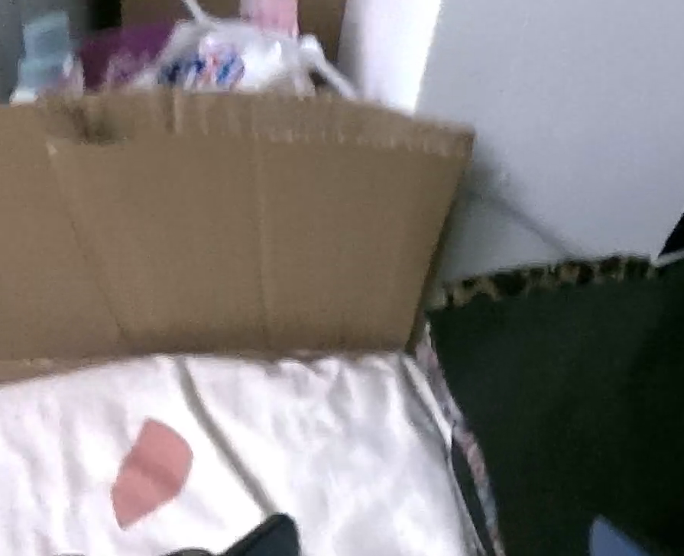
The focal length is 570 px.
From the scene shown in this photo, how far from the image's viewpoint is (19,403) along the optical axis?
38.4 cm

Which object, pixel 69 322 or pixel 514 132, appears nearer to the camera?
pixel 514 132

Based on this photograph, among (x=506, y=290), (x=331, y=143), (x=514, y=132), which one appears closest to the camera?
(x=331, y=143)

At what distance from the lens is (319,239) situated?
34.5 centimetres

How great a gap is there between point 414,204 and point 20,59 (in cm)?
35.5

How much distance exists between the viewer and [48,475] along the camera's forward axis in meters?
0.34

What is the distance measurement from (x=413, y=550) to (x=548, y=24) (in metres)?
0.33

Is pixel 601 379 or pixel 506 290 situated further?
pixel 506 290

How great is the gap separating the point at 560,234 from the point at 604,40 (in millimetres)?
157

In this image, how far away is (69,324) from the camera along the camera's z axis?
1.356ft

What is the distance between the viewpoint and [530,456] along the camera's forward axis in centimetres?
27.4

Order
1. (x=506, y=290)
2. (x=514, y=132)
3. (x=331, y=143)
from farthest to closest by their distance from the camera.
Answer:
(x=506, y=290), (x=514, y=132), (x=331, y=143)

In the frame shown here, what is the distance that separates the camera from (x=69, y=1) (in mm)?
476

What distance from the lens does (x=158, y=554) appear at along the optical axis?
310mm

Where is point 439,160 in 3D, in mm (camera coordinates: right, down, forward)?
(49, -62, 291)

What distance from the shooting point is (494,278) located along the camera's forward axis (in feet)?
1.30

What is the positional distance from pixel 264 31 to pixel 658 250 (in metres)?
0.34

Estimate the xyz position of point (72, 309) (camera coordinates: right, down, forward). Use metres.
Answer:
(-0.208, 0.015, 0.401)

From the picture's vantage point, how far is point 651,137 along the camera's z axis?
341 mm

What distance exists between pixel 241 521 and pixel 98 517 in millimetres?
100

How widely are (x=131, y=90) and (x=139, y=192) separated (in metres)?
0.07

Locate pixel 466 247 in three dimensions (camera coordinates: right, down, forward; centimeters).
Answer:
(8.8, -2.3, 39.8)
